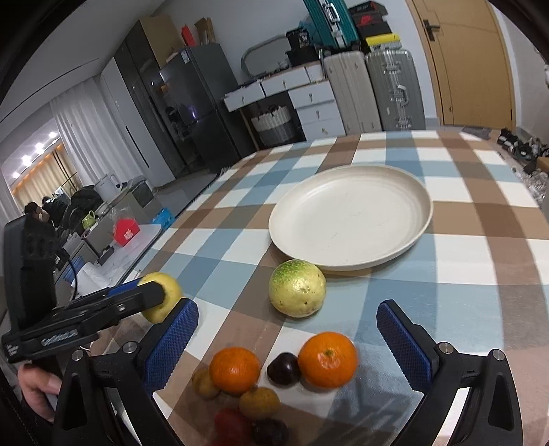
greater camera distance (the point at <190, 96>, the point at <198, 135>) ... The point at <198, 135>
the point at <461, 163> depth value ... 262 mm
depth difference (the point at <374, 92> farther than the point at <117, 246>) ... 366 mm
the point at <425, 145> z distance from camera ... 351 mm
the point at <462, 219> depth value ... 184 mm
